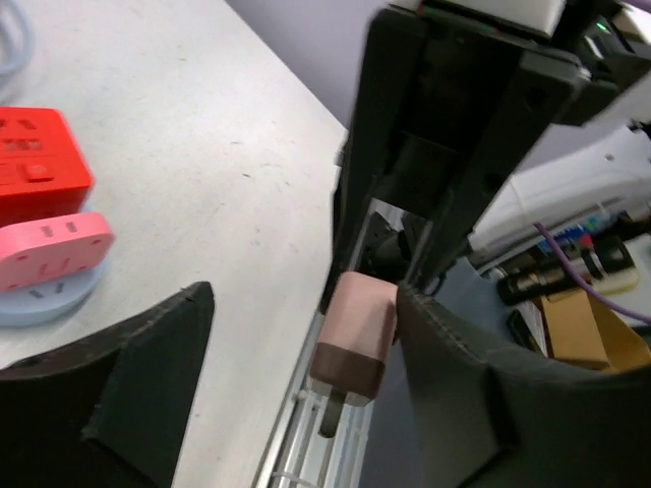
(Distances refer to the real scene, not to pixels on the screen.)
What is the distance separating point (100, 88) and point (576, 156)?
1.626 feet

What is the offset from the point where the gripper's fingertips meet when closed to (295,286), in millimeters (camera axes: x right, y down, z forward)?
(-20, 27, 303)

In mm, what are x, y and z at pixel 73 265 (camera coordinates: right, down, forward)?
(-159, 12, 259)

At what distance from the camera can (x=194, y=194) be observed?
41.0 centimetres

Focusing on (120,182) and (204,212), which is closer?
(120,182)

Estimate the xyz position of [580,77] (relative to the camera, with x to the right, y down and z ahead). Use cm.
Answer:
(9.0, -5.8, 13.5)

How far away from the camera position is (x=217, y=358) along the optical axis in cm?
35.0

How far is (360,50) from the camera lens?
657 mm

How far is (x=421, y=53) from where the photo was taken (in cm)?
14.7

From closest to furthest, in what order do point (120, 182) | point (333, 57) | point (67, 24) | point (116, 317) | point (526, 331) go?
point (116, 317) < point (120, 182) < point (67, 24) < point (333, 57) < point (526, 331)

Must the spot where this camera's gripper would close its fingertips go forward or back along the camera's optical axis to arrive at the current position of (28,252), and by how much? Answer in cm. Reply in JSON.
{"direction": "forward", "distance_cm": 6.4}

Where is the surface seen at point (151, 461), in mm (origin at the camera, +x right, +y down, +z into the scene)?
(-41, 52, 97)

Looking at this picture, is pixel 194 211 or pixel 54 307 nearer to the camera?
pixel 54 307

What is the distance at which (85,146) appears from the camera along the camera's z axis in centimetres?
35.0

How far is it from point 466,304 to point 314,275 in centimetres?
37.1

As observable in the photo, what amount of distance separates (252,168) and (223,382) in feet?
0.844

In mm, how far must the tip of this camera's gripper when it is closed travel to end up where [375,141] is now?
67

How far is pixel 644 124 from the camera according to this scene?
15.49 inches

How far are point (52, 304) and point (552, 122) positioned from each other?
0.960 ft

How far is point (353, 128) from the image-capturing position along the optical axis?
0.530ft

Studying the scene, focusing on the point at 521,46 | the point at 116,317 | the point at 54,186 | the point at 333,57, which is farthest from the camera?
the point at 333,57

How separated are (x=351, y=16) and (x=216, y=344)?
548mm

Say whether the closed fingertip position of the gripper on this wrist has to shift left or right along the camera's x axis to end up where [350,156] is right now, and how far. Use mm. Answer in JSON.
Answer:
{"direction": "right", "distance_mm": 19}

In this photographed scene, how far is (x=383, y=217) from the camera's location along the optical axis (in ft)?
2.165

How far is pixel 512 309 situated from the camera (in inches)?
33.98

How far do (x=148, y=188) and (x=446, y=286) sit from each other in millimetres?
518
